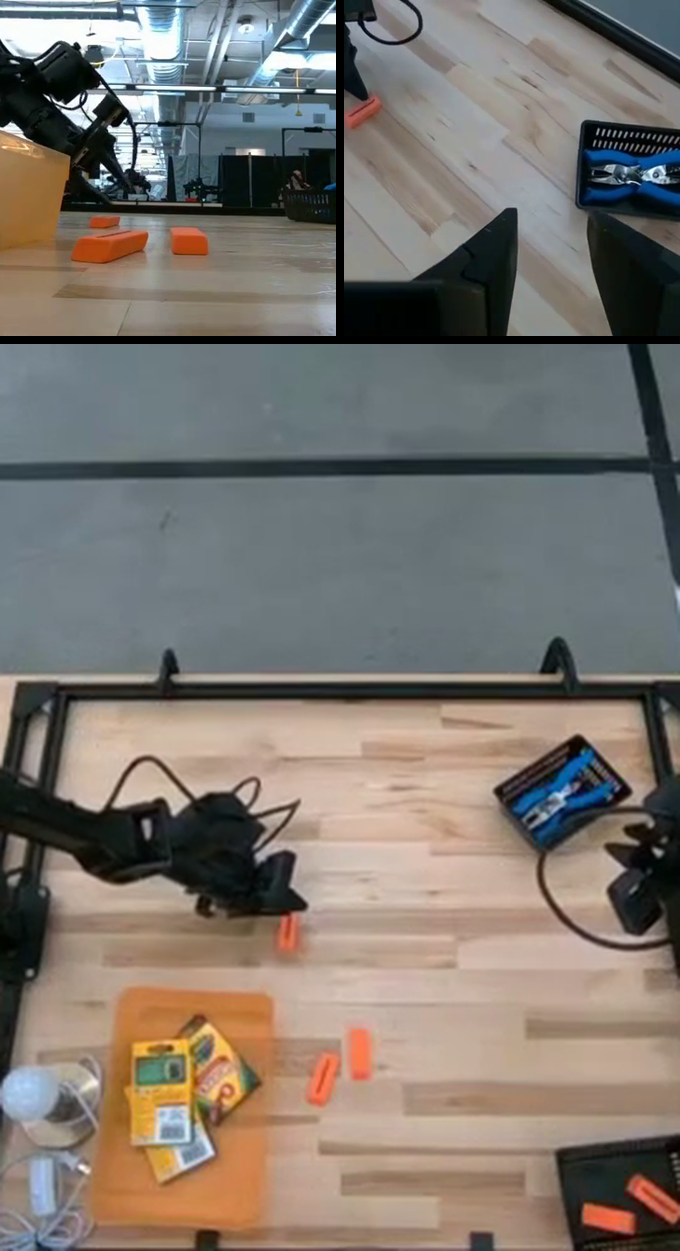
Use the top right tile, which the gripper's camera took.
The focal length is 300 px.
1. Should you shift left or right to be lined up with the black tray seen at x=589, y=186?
Right
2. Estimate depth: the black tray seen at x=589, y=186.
37.4 cm
